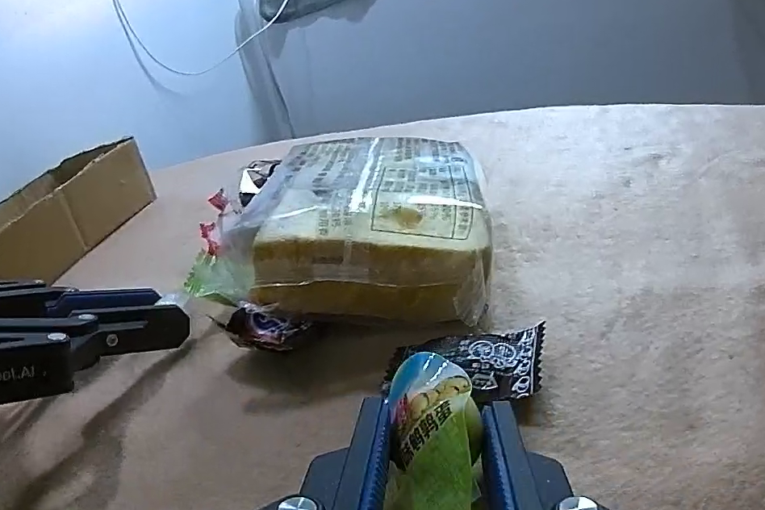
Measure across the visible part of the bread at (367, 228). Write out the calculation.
Real size ≈ 8.0 cm
Edges: (251, 227), (490, 231)
Apparent size = √((490 - 251)² + (231 - 227)²) = 239 px
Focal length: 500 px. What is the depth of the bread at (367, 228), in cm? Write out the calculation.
Depth = focal length · real size / apparent size = 500 · 8.0 / 239 = 16.7 cm
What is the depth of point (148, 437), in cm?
15.7
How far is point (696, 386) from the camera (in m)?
0.131
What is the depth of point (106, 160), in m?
0.352
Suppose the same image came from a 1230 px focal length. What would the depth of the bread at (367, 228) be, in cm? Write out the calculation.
Depth = focal length · real size / apparent size = 1230 · 8.0 / 239 = 41.2 cm
